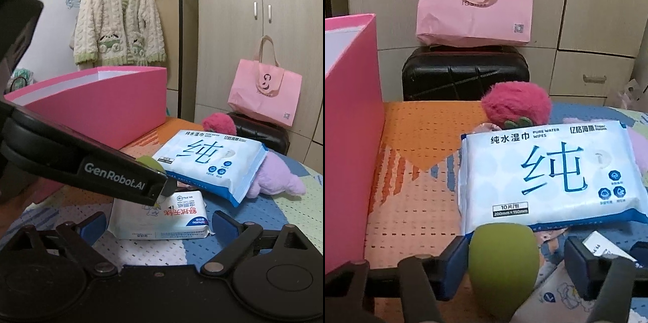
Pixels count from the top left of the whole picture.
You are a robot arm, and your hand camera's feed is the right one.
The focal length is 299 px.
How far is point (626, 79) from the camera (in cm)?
111.4
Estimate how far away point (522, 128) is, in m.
0.21
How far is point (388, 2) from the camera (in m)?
0.74
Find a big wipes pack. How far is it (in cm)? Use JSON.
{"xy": [550, 179], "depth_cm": 18.8}
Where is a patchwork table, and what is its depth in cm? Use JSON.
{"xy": [414, 203], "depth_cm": 20.8}
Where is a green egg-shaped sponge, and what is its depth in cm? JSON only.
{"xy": [502, 266], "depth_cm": 14.0}
